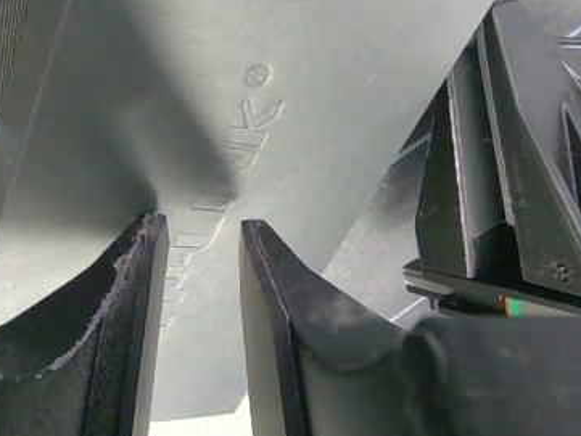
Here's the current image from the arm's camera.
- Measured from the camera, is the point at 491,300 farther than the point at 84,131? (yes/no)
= Yes
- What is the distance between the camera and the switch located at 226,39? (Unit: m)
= 0.124
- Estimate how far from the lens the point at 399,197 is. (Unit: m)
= 0.246
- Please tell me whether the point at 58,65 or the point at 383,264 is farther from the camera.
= point at 383,264
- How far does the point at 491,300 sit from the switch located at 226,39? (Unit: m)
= 0.118
